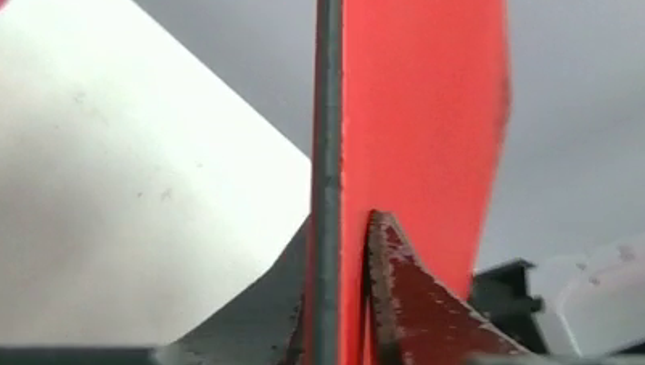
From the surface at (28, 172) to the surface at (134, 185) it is 7.5 centimetres.
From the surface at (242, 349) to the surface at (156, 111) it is 50.2 centimetres.
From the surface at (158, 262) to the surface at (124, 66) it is 19.2 centimetres.
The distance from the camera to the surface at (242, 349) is 7.7 centimetres.
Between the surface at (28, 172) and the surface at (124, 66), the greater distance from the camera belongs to the surface at (124, 66).
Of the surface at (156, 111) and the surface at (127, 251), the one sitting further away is the surface at (156, 111).
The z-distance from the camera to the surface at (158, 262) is 45.4 centimetres.
